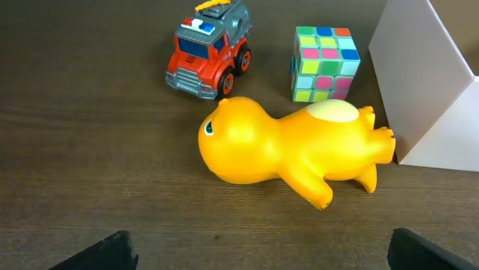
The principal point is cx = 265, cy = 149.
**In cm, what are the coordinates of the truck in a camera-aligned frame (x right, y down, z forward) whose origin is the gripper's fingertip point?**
(-4.9, -12.0, 15.3)

